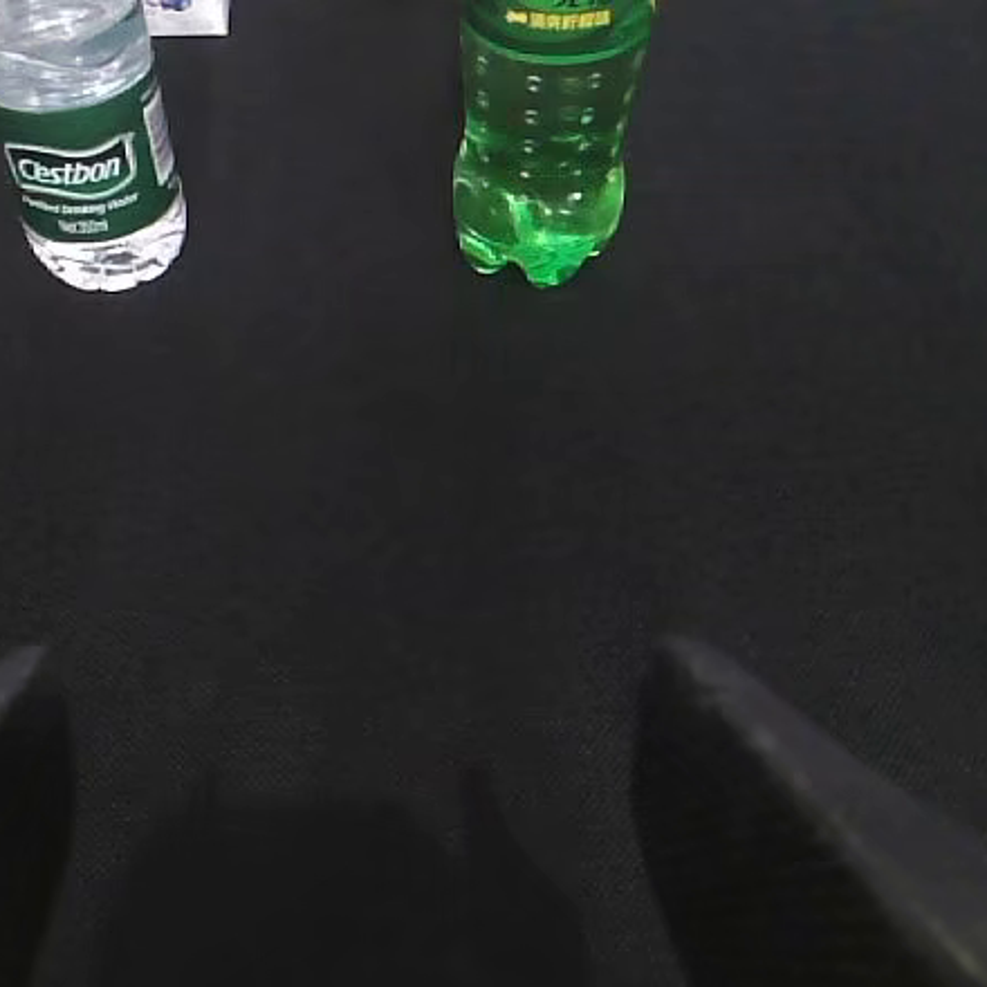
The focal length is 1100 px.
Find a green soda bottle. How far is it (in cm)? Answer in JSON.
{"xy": [550, 66], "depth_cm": 32.3}
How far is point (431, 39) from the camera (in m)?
0.48
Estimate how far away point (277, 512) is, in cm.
33.6
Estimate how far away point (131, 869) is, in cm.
27.6
